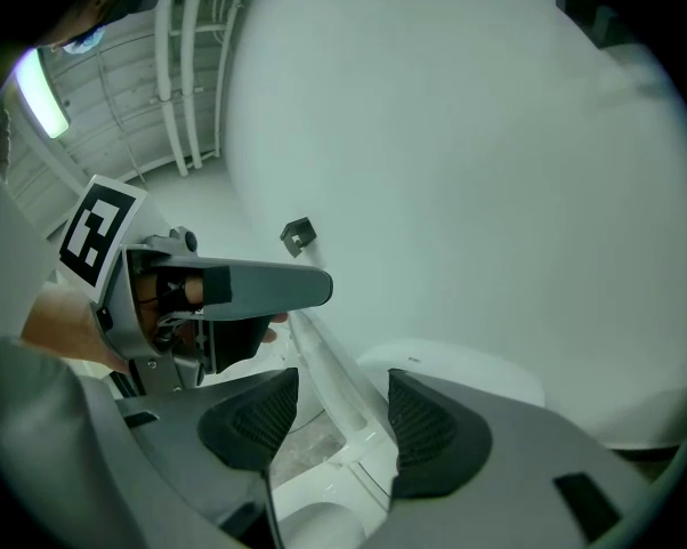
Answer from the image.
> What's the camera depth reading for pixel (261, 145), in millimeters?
785
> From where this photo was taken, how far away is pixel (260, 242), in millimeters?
1592
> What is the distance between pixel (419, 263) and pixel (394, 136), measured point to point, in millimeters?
319
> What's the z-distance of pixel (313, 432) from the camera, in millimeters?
835
